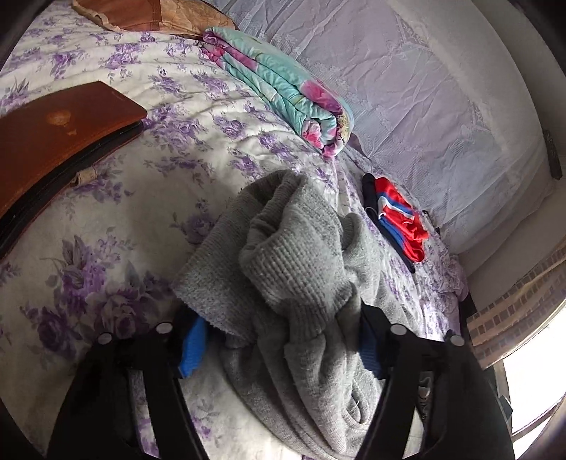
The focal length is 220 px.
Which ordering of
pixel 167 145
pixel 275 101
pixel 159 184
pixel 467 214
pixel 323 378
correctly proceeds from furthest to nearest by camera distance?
pixel 467 214 → pixel 275 101 → pixel 167 145 → pixel 159 184 → pixel 323 378

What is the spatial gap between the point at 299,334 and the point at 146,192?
0.113 meters

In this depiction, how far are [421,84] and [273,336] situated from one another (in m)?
0.951

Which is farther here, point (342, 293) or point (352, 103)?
point (352, 103)

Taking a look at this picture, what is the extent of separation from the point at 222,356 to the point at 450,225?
1.065 metres

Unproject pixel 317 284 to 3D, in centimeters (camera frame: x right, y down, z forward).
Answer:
(1.5, 2.1, 8.5)

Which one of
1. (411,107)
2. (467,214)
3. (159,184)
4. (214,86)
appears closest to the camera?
(159,184)

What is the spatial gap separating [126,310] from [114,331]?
0.037 feet

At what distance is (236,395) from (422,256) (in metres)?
0.630

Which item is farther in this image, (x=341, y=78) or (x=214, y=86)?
(x=341, y=78)

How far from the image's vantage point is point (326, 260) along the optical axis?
91 mm

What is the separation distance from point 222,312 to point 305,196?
0.065m

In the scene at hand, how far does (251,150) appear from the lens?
9.34 inches

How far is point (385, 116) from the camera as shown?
686 millimetres

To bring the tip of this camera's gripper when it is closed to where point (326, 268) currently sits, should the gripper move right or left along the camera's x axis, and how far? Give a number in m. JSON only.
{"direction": "right", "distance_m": 0.019}

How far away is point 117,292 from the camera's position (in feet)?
0.231

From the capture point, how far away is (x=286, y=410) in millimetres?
75

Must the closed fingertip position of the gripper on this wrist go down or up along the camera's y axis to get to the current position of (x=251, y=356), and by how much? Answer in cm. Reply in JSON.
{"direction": "down", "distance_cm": 2.2}

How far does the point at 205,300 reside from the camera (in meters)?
0.081

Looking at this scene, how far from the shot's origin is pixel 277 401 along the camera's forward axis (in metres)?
0.077

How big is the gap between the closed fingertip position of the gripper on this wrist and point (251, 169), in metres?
0.131

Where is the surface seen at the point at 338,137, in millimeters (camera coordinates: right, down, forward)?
(120, -197, 415)

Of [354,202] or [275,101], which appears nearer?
[275,101]

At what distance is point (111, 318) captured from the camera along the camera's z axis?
62mm

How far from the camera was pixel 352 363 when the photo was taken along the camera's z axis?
0.291 ft

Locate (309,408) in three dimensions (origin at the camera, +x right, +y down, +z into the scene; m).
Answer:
(0.012, 0.077, 0.071)

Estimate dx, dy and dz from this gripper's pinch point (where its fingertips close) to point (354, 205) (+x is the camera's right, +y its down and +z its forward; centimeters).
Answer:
(15.6, -9.1, 31.2)
